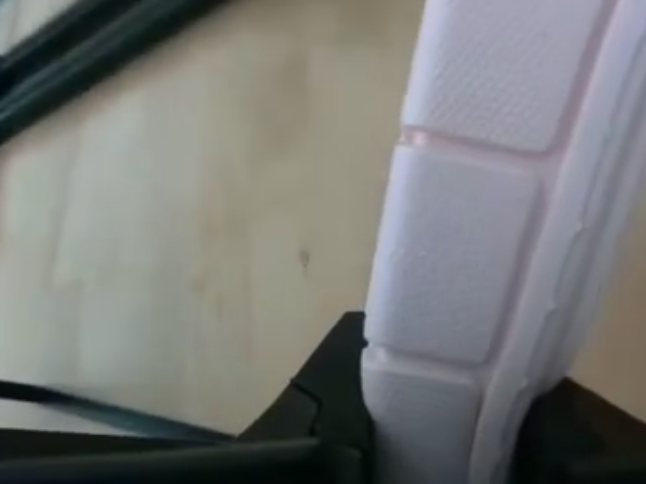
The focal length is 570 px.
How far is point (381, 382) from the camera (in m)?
0.074
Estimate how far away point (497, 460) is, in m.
0.076
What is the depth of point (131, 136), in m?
0.388
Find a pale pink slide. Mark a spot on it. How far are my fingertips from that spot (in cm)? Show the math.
Where the fingertips would meet: pixel (433, 347), depth ≈ 11.0 cm
Pale pink slide: pixel (571, 6), depth ≈ 6.2 cm
Ahead = object depth - fingertip depth = 6.2 - 11.0 = -4.8 cm
Right of the fingertips ≈ 1.1 cm
Down from the fingertips ≈ -4.6 cm
Straight-line distance = sqrt(ahead^2 + right^2 + down^2) = sqrt((-4.8)^2 + 1.1^2 + (-4.6)^2) = 6.7 cm
